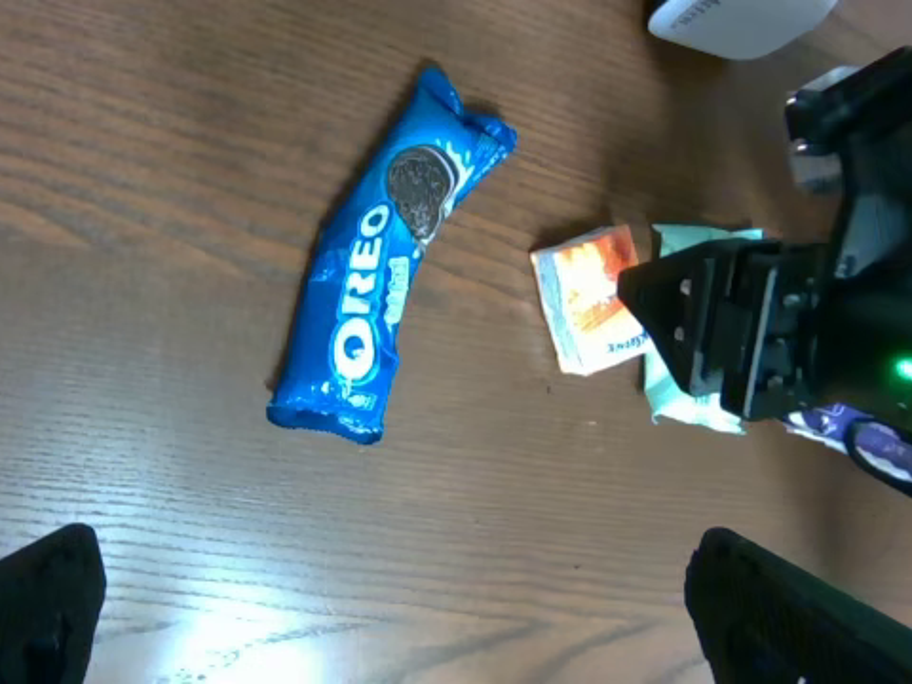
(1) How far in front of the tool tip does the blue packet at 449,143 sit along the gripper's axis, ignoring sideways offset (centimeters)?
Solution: About 24.6 centimeters.
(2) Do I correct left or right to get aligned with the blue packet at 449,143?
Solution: right
